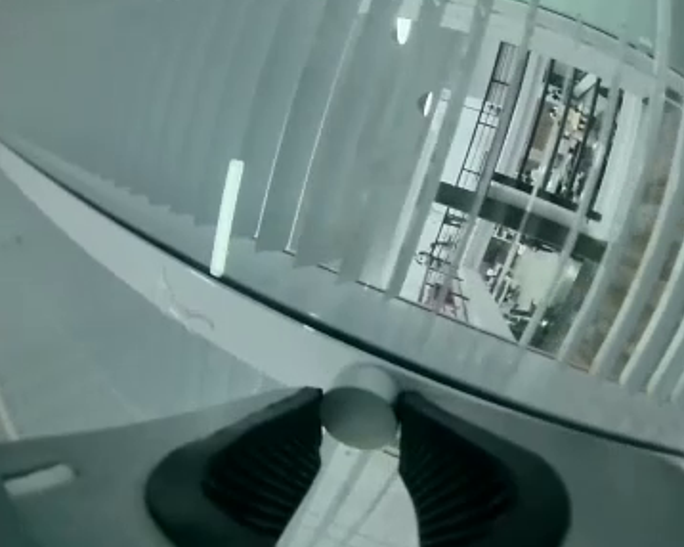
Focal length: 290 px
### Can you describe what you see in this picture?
A gripper with two dark fingers is closed around a pale, rounded piece, with vertical blinds and a window behind it.

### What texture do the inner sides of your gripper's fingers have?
They have a row of ridges.

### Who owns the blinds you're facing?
I can't tell who owns them from a photo.

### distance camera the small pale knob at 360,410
10.5 centimeters

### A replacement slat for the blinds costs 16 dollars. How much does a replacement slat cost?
16 dollars

